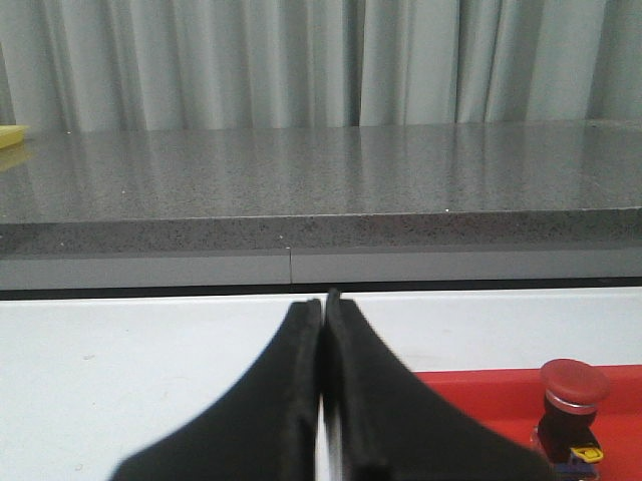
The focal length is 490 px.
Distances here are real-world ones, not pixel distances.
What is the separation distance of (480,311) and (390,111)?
2.008 ft

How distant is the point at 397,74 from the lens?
3.337 feet

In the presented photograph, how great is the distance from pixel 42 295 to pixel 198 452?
0.62m

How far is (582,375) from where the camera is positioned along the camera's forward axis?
305 millimetres

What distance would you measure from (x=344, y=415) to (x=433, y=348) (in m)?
0.41

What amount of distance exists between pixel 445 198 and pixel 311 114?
0.55m

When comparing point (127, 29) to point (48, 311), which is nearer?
point (48, 311)

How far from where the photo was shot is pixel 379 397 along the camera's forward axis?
75mm

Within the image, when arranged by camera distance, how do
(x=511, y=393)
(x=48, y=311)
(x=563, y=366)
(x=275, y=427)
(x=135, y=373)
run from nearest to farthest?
1. (x=275, y=427)
2. (x=563, y=366)
3. (x=511, y=393)
4. (x=135, y=373)
5. (x=48, y=311)

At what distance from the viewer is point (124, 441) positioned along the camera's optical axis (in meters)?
0.37

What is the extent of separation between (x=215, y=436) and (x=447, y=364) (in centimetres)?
41.5

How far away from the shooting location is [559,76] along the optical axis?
39.19 inches

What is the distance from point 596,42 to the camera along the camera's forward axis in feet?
3.15

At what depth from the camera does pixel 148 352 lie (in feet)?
1.56

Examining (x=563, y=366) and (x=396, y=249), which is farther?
(x=396, y=249)

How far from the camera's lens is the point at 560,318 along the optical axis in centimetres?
50.8

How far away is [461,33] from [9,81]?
927 millimetres

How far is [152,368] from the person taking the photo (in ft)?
1.49

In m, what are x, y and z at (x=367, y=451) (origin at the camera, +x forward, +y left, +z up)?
(0.061, -0.006, -0.029)

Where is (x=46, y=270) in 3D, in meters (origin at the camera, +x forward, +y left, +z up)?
(0.582, 0.323, -0.061)

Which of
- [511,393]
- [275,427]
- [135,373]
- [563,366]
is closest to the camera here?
[275,427]

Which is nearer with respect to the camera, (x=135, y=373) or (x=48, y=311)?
(x=135, y=373)

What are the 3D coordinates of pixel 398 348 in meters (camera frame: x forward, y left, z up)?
(0.472, -0.073, -0.125)
